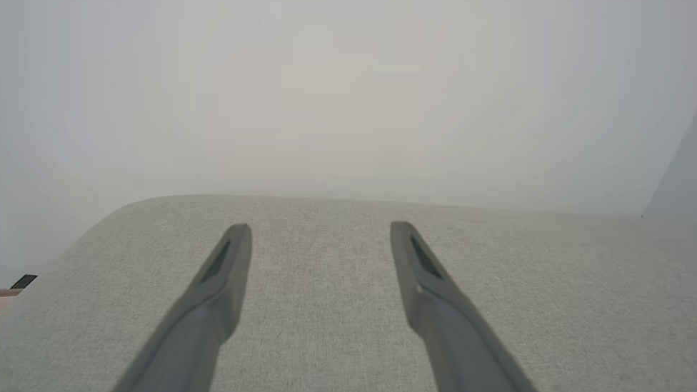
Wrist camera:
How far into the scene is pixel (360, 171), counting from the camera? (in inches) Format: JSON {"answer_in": 27.2}
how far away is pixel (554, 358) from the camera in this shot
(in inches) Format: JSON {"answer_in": 10.5}
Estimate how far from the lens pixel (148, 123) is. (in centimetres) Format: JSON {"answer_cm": 62.7}
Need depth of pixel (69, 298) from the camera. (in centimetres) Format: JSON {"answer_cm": 29.6}
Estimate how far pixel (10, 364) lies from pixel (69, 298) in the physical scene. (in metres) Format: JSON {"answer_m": 0.070}
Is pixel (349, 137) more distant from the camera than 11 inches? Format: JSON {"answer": true}
